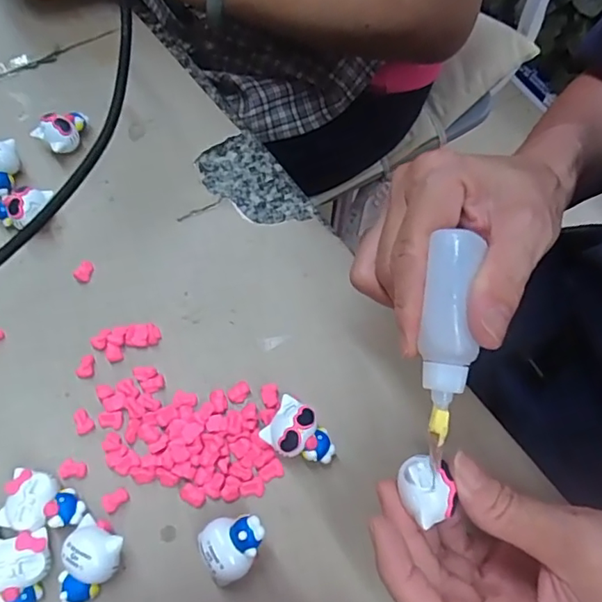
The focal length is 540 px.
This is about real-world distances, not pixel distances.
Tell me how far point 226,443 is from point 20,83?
11.79 inches

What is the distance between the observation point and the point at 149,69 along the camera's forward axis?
390 millimetres

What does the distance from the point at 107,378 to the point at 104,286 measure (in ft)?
0.18

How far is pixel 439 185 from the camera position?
0.22m

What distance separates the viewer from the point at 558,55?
132.1 cm

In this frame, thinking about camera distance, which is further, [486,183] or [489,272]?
[486,183]

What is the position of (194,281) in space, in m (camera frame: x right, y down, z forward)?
(-0.062, -0.012, 0.311)

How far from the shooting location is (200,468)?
0.26m

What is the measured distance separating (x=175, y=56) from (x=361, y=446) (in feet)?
1.03

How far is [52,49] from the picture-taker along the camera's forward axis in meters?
0.40

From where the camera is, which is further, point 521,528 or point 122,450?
point 122,450

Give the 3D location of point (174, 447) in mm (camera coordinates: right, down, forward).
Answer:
(-62, 71, 261)

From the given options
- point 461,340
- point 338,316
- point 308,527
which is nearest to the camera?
point 461,340

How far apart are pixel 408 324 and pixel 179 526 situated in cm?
14.5

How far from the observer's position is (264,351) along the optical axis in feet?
0.97

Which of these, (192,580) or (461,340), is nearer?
(461,340)

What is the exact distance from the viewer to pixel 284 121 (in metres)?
0.49

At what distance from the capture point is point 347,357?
292 millimetres

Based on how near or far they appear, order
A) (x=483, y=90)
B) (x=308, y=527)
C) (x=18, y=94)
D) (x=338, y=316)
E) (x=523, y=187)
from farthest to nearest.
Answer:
(x=483, y=90) → (x=18, y=94) → (x=338, y=316) → (x=308, y=527) → (x=523, y=187)

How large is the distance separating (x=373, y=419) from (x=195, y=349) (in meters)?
0.10

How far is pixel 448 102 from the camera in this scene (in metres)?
0.66

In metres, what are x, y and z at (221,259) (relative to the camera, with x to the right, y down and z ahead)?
(-0.047, -0.024, 0.316)

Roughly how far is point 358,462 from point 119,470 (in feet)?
0.39
